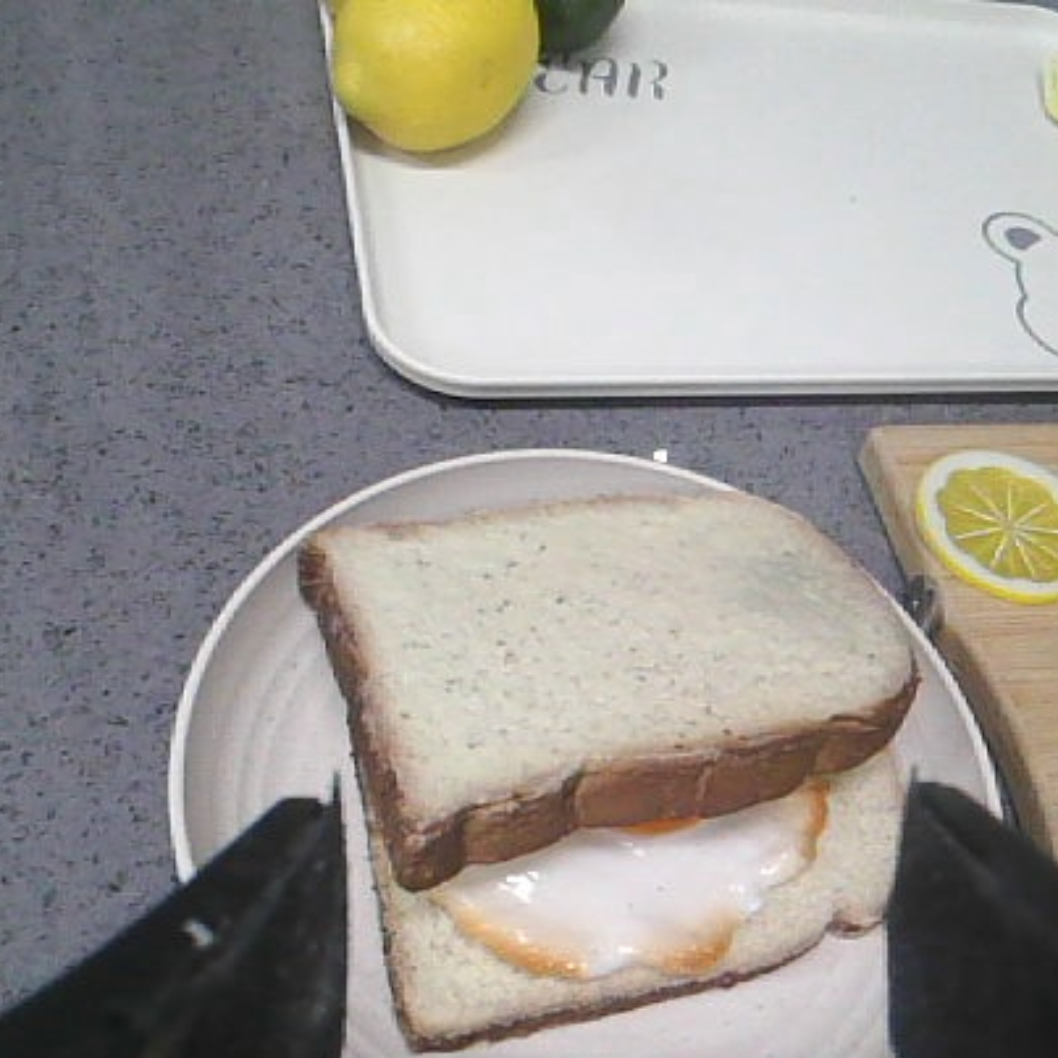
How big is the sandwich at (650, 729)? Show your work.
Actual span ≈ 13.3 cm
Edges: (363, 795), (913, 670)
Span in the image = √((913 - 363)² + (795 - 670)²) = 564 px
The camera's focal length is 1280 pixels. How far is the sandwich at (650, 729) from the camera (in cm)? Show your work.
Depth = focal length · actual span / span in the image = 1280 · 13.3 / 564 = 30.2 cm
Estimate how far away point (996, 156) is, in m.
0.566
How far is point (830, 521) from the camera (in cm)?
41.2
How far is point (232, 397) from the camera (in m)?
0.394
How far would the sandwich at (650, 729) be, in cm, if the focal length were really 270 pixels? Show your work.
Depth = focal length · actual span / span in the image = 270 · 13.3 / 564 = 6.4 cm
